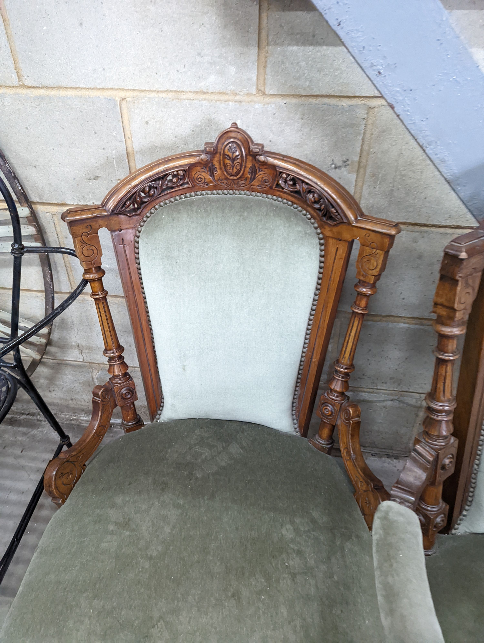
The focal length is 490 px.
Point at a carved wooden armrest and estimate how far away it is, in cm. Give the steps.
Location: (105, 393)
Edge pixels: (62, 503), (95, 210)
Span in pixels = sqrt((95 - 62)^2 + (503 - 210)^2) = 295 px
Physical span ≈ 49.3 cm
Distance from the camera = focal length * physical span / span in pixels = 490 * 49.3 / 295 = 81.9 cm
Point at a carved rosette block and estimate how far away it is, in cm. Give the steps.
Location: (233, 164)
Edge pixels: (188, 166), (272, 165)
Span in pixels = sqrt((272 - 188)^2 + (166 - 165)^2) = 84 px
Physical span ≈ 12.1 cm
Distance from the camera = focal length * physical span / span in pixels = 490 * 12.1 / 84 = 70.6 cm
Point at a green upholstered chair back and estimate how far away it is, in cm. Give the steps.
Location: (233, 278)
Edge pixels: (209, 144), (258, 422)
Span in pixels = sqrt((258 - 209)^2 + (422 - 144)^2) = 282 px
Physical span ≈ 43.9 cm
Distance from the camera = focal length * physical span / span in pixels = 490 * 43.9 / 282 = 76.3 cm
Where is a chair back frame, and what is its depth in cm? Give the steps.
Location: (233, 177)
Edge pixels: (75, 248), (380, 274)
Span in pixels = sqrt((380 - 75)^2 + (274 - 248)^2) = 306 px
Physical span ≈ 45.6 cm
Distance from the camera = focal length * physical span / span in pixels = 490 * 45.6 / 306 = 73.0 cm
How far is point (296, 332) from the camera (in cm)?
79.2
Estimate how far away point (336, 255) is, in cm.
72.9
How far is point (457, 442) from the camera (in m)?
0.72
